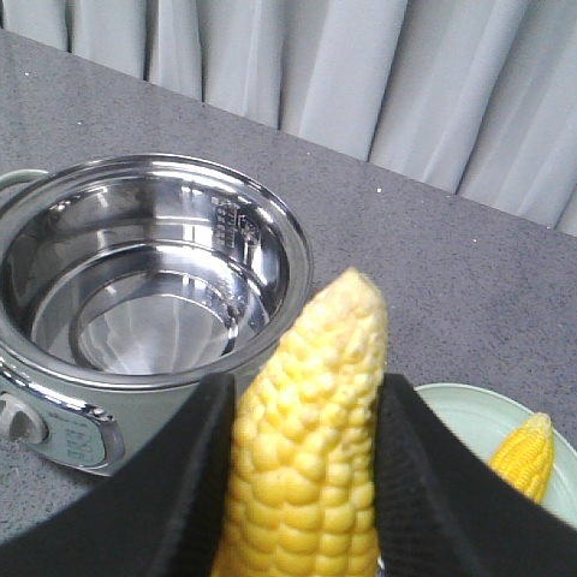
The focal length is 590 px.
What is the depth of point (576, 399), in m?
0.564
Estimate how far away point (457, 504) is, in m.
0.072
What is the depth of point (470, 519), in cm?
6.8
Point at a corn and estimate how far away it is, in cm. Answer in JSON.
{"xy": [299, 493], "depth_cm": 8.9}
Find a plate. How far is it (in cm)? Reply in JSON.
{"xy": [481, 415], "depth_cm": 51.9}
